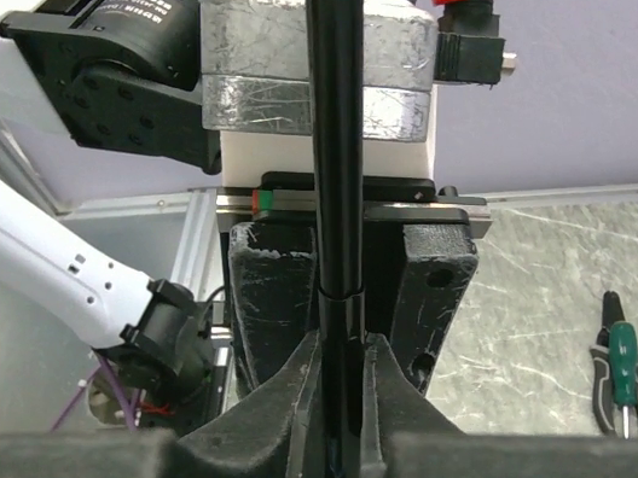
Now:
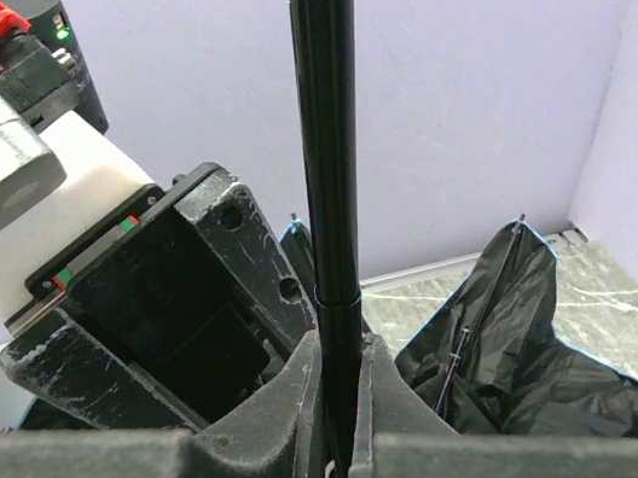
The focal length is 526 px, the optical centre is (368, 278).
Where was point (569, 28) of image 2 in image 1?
out of view
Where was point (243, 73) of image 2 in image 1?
out of view
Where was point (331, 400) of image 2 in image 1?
on the gripper
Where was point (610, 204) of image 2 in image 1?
out of view
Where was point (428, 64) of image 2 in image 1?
out of view
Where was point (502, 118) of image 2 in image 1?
out of view
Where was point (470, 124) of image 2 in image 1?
out of view
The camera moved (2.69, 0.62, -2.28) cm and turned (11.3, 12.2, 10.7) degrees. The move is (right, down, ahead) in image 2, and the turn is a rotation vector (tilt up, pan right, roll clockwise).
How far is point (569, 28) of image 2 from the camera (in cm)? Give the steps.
Match in image 1: out of view, so can't triangulate
Estimated depth ≈ 63.7 cm
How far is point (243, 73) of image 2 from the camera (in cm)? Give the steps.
Match in image 1: out of view, so can't triangulate
Estimated depth ≈ 55.6 cm
